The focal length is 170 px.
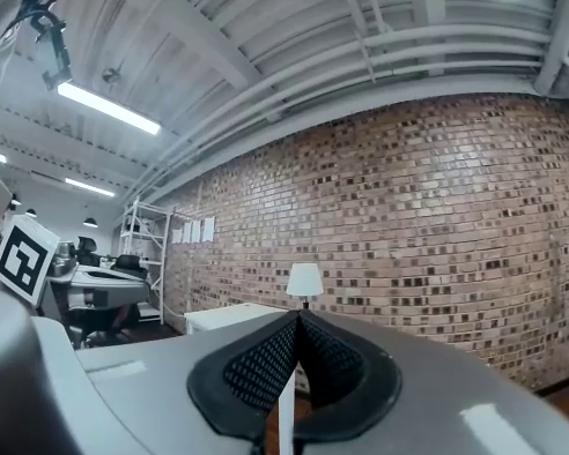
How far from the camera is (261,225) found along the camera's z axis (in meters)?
1.596

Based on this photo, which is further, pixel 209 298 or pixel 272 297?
pixel 209 298

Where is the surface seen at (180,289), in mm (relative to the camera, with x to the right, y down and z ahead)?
(-1451, 858, 2194)

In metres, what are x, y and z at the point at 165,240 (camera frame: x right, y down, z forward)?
(-2.000, 0.224, 2.661)

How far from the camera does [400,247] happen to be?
95.4 cm

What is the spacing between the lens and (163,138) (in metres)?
2.457

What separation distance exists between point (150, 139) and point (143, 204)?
1168mm

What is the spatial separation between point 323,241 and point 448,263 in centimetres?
83.7

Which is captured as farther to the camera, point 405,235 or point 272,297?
point 272,297

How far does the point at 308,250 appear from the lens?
1.296 m

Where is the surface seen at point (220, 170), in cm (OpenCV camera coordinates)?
(-85.5, -75.4, 219.4)

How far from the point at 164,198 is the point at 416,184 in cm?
402.0

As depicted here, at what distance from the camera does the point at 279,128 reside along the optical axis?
5.788 feet

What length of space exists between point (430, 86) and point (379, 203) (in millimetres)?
1237

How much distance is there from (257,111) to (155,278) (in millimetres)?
3023

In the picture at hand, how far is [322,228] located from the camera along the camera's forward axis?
1.273m

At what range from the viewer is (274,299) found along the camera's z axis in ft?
4.487

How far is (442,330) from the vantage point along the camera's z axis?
0.706 metres

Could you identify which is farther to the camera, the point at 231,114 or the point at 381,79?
the point at 231,114

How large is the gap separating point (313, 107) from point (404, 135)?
3.158ft

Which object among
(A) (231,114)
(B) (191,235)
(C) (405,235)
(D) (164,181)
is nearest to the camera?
(C) (405,235)

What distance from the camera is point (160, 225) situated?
291.8 centimetres

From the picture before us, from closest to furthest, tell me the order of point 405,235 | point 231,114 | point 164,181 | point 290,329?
point 290,329 → point 405,235 → point 231,114 → point 164,181
